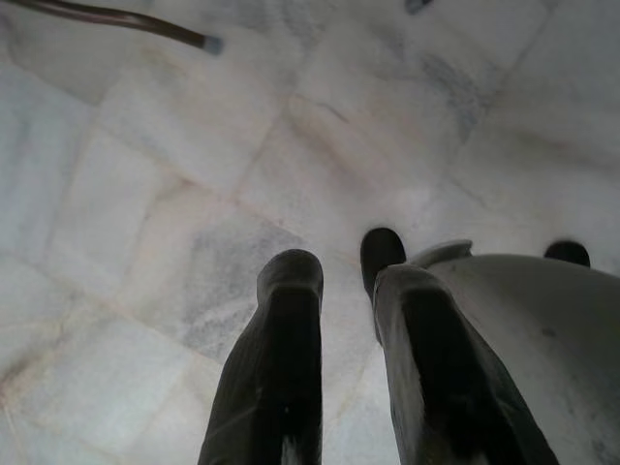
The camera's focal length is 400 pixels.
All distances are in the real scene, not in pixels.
spatial distance point (x=511, y=172) to point (x=246, y=166) ... 42.7 cm
depth at point (x=246, y=166) ... 64.4 cm
point (x=98, y=378) distance to camera ... 67.1 cm
